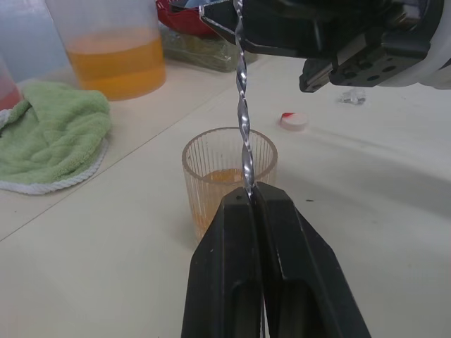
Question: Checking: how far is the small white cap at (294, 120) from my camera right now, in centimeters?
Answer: 38.2 centimeters

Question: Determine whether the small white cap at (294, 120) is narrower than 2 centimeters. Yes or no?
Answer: no

